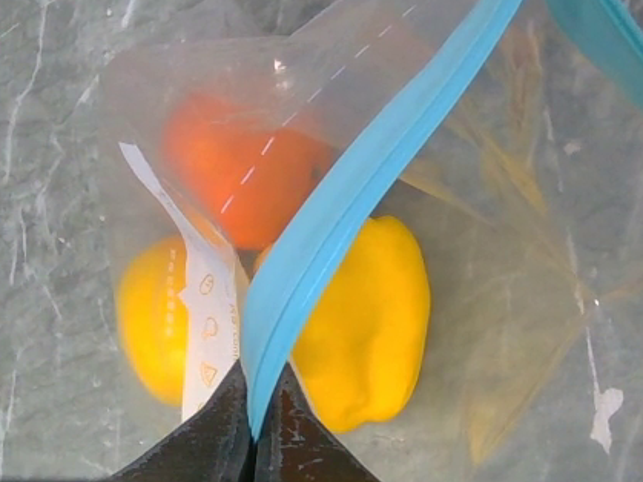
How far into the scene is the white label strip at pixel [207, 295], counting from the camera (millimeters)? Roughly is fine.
roughly 276 mm
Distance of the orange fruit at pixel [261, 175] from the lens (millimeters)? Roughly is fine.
roughly 292 mm
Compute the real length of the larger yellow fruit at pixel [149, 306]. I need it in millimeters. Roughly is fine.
roughly 65 mm
